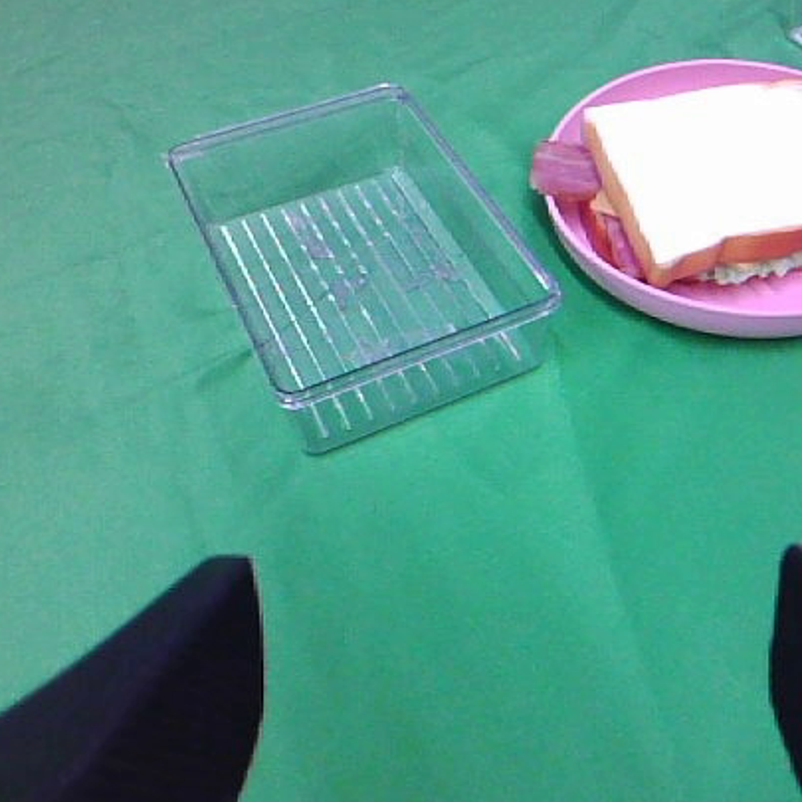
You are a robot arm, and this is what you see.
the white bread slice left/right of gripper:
right
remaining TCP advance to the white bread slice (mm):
387
